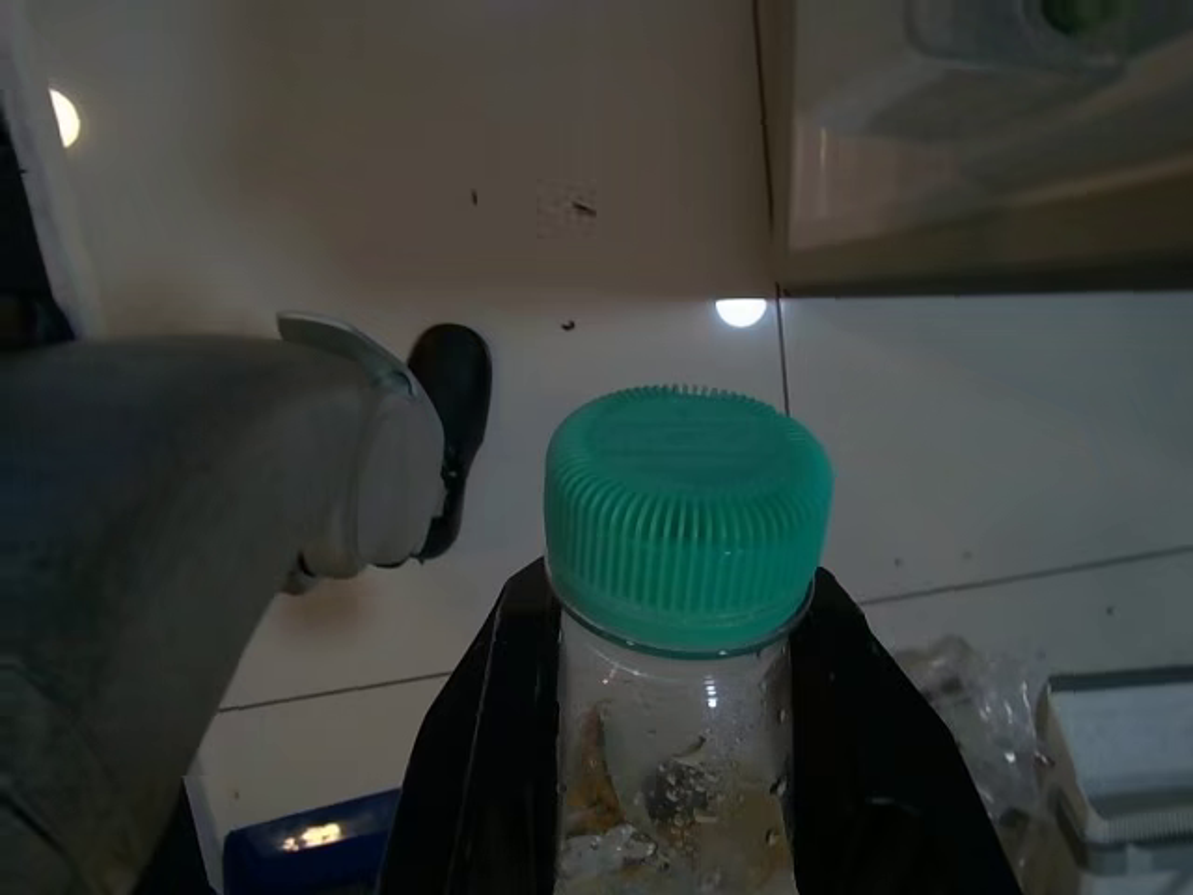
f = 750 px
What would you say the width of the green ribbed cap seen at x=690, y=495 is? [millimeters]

27 mm.

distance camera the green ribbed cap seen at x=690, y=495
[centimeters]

6.8 cm.

